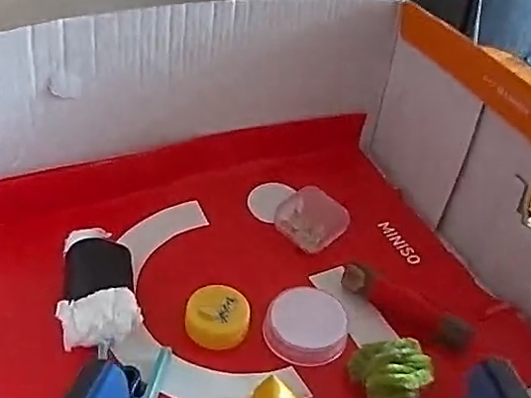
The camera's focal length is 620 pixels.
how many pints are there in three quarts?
there are six pints in three quarts.
How wide should I open the fingers to get around the white disc located at <307, 325> in inches?
1.6 inches
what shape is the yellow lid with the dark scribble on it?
round and flat
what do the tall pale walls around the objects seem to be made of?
cardboard
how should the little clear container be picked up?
gently, by its sides
Judging by the image, how wide do you think the yellow cap located at <217, 315> is in inches?
1.2 inches
